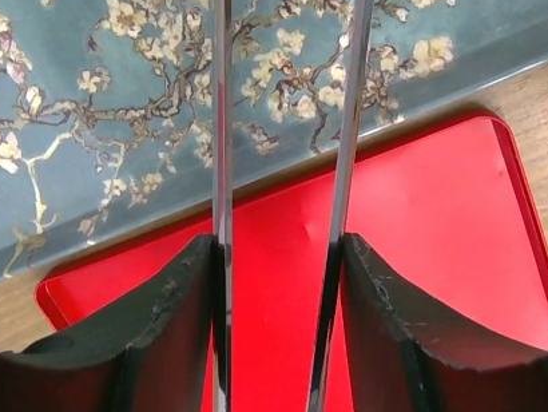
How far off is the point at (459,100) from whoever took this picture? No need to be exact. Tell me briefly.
The scene depth at the point at (459,100) is 22 cm.

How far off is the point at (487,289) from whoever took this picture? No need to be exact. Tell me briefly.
The scene depth at the point at (487,289) is 26 cm.

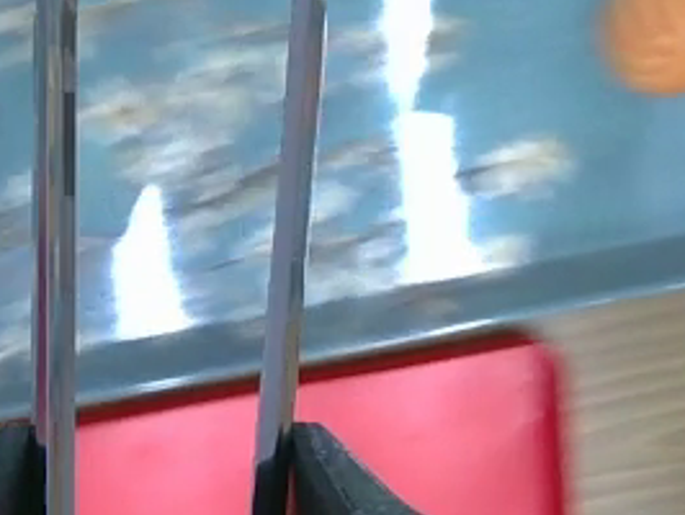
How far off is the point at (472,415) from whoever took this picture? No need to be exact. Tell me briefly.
The scene depth at the point at (472,415) is 35 cm.

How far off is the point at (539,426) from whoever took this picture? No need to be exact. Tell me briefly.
The scene depth at the point at (539,426) is 36 cm.

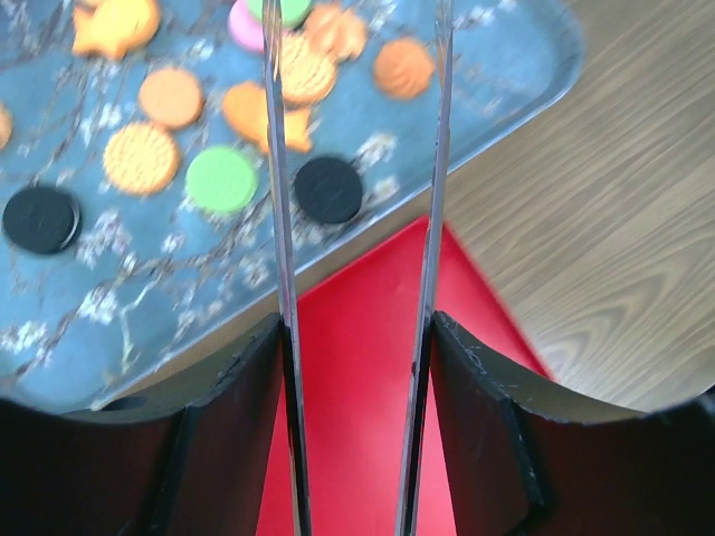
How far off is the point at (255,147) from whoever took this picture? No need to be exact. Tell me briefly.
The scene depth at the point at (255,147) is 29 cm.

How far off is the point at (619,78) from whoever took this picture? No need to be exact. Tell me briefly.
The scene depth at the point at (619,78) is 31 cm.

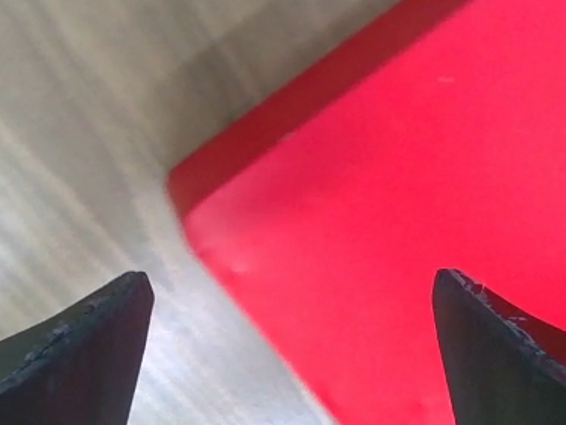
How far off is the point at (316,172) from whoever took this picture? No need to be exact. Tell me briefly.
The scene depth at the point at (316,172) is 24 cm.

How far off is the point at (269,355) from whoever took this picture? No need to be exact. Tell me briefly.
The scene depth at the point at (269,355) is 34 cm.

